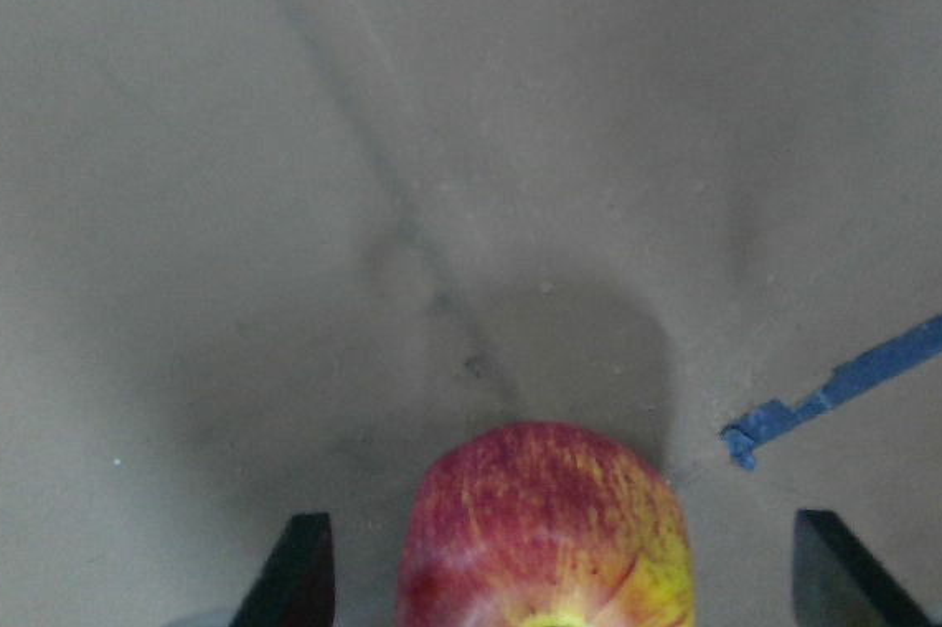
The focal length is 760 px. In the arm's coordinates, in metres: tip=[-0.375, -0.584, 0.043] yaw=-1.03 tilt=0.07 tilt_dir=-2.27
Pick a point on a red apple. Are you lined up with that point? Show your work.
Red apple: at (548, 533)
Where the gripper would land: (566, 521)
Gap right in the picture ≈ -0.005 m
Gap up in the picture ≈ 0.004 m
Picture right, in the arm's axes = (cos(yaw), sin(yaw)) = (cos(-1.03), sin(-1.03)) = (0.515, -0.857)
Picture up, in the arm's axes = (-sin(yaw), cos(yaw)) = (0.857, 0.515)
Move = gap right × picture right + gap up × picture up = -0.005 × (0.515, -0.857) + 0.004 × (0.857, 0.515) = (0.001, 0.006) m
Target = tip + move = (-0.375, -0.584) + (0.001, 0.006) = (-0.374, -0.578) m
Distance to move = √(0.001² + 0.006²) = 0.006 m
Lined up (within 0.02 m)? 0.006 < 0.02, so yes
